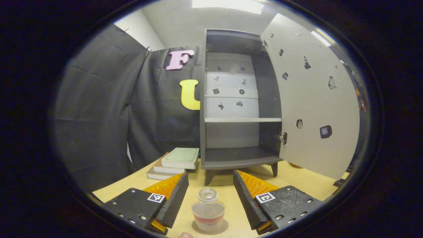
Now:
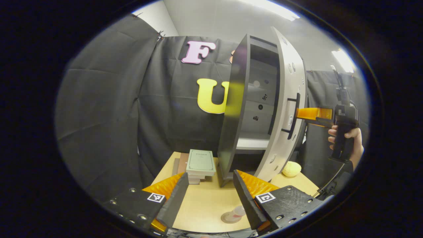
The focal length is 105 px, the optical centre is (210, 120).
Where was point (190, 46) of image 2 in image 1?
[172, 56]
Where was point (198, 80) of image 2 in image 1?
[181, 82]
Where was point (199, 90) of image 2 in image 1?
[182, 90]
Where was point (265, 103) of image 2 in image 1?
[246, 87]
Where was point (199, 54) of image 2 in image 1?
[180, 61]
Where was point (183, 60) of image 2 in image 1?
[167, 68]
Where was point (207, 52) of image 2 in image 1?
[187, 58]
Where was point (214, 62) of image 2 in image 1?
[194, 65]
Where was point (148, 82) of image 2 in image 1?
[138, 89]
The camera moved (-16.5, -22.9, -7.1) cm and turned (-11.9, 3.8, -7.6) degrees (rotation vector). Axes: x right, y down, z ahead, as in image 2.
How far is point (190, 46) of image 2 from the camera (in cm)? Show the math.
In image 1: (172, 56)
Lens distortion: too large to triangulate
Depth by eye ≈ 80.2 cm
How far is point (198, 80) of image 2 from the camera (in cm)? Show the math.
In image 1: (181, 82)
Lens distortion: too large to triangulate
Depth by eye ≈ 85.5 cm
